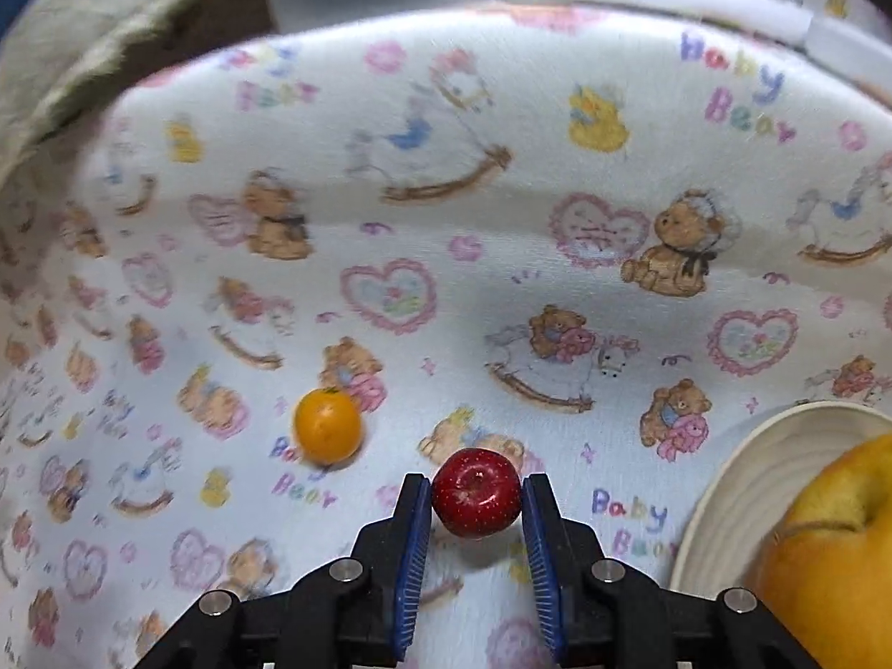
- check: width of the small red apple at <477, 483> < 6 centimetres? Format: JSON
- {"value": true}
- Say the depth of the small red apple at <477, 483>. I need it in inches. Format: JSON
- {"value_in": 4.6}
